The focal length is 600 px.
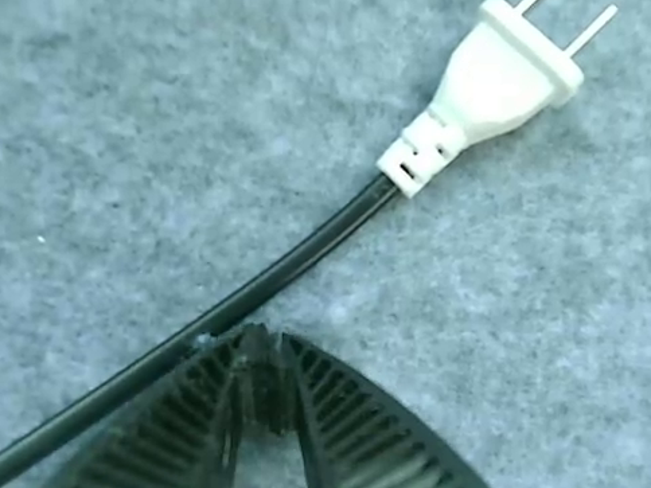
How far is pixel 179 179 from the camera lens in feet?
0.390

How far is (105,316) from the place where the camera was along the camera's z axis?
118mm

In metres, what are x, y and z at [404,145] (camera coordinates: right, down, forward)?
(0.015, -0.019, 0.116)

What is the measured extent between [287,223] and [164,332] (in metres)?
0.032

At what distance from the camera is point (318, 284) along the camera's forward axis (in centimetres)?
12.1

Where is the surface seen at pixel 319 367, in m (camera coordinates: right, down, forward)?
(-0.001, 0.022, 0.107)

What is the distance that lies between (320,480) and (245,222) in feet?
0.173

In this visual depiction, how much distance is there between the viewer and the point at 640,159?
125 millimetres

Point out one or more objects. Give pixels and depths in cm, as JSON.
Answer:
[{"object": "loose two-prong plug", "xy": [499, 78], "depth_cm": 11.2}]

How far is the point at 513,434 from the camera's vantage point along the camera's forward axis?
0.403 ft

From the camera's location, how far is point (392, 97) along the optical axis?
0.399ft

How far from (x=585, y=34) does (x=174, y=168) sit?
88 mm

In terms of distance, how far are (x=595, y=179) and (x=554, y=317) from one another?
0.030 m

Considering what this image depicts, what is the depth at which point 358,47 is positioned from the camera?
0.398ft

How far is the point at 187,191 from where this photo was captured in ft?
0.390
